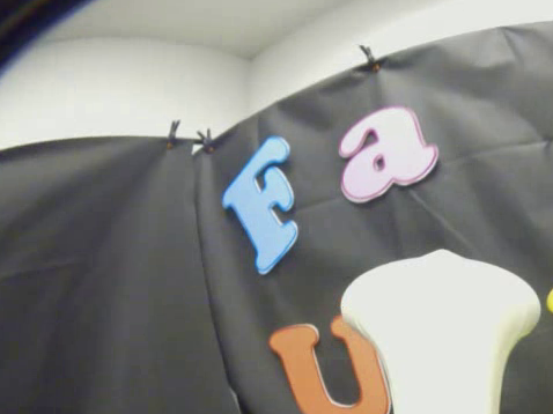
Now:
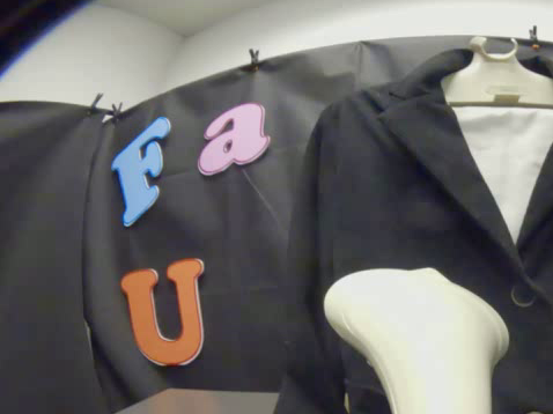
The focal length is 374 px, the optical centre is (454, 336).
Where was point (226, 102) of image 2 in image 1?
[354, 110]
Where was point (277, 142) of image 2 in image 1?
[447, 153]
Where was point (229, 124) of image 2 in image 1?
[370, 136]
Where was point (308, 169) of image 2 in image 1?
out of view
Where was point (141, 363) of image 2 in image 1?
out of view
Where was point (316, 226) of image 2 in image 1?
out of view
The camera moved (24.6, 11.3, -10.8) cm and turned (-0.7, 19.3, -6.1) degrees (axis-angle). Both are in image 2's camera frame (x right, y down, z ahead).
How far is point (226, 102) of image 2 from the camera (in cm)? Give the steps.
Match in image 1: (354, 110)
Lens distortion: too large to triangulate
Estimated depth ~ 63.1 cm
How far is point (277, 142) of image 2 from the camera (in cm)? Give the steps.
Match in image 1: (447, 153)
Lens distortion: too large to triangulate
Estimated depth ~ 67.6 cm
